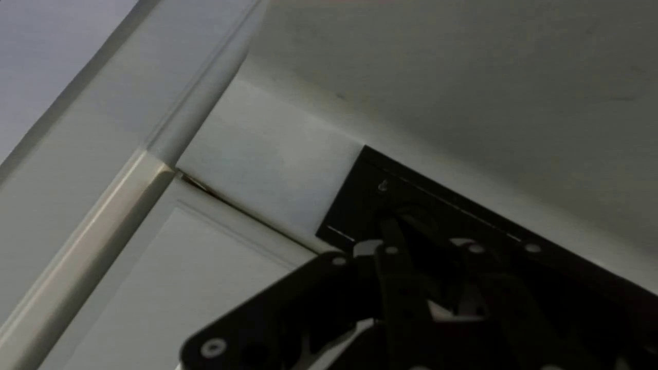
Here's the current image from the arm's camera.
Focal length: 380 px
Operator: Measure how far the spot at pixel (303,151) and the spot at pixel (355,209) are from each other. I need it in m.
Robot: 0.039 m.
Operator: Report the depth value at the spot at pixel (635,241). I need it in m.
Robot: 0.166 m.
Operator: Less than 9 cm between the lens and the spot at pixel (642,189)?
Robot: Nope.
